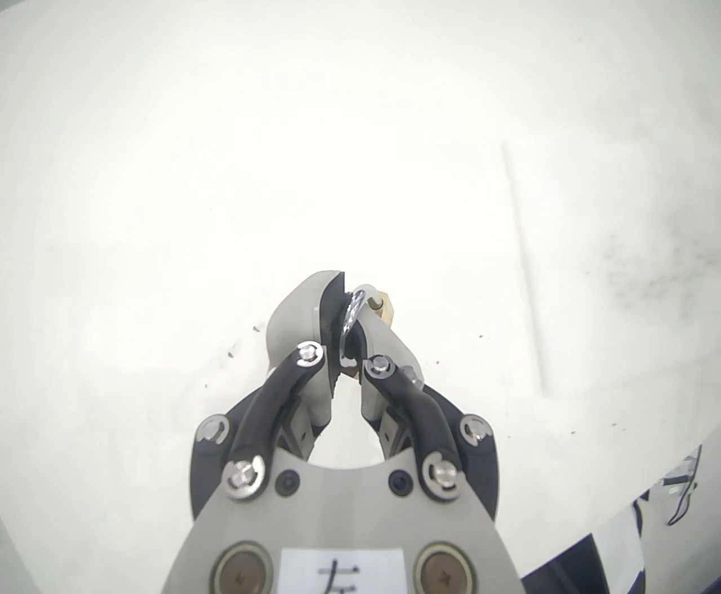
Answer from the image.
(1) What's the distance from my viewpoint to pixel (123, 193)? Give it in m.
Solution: Around 0.175 m.
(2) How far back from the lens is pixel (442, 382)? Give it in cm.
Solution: Its depth is about 19.1 cm.
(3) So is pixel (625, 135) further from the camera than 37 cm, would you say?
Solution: no
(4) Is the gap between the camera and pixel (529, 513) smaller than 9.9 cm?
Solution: no
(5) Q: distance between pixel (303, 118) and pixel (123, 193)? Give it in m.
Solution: Around 0.135 m.
